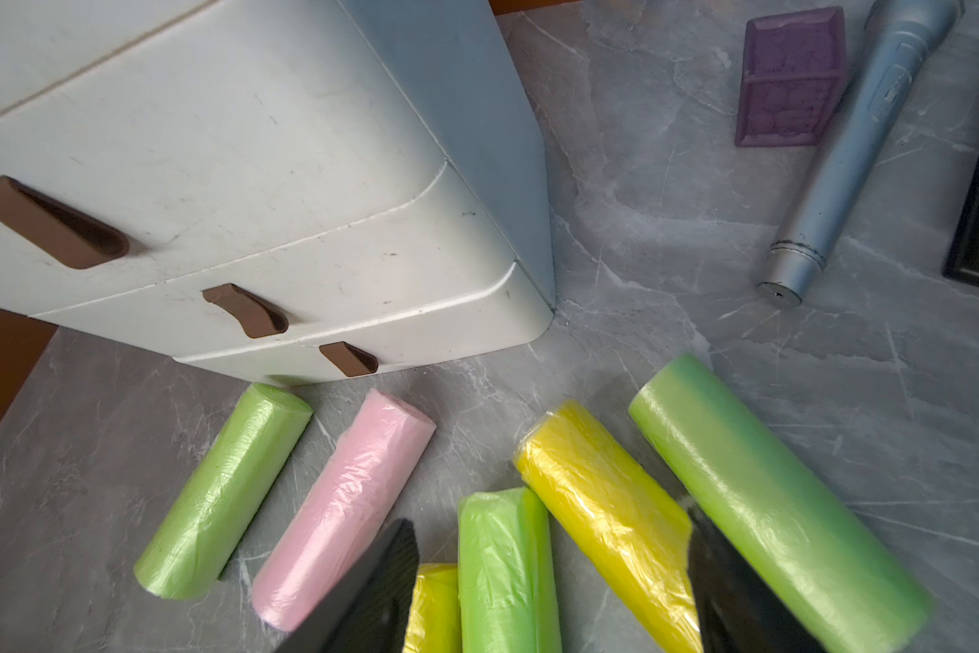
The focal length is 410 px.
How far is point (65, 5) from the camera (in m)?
0.095
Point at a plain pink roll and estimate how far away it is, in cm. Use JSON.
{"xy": [329, 535], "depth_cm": 24.4}
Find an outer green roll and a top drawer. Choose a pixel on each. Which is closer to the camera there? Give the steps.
Outer green roll: pixel (505, 548), depth ≈ 21.0 cm
Top drawer: pixel (243, 134), depth ≈ 12.9 cm
Depths: 12.9 < 21.0
Closer to the camera: top drawer
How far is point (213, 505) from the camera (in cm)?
28.2
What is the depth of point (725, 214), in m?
0.287
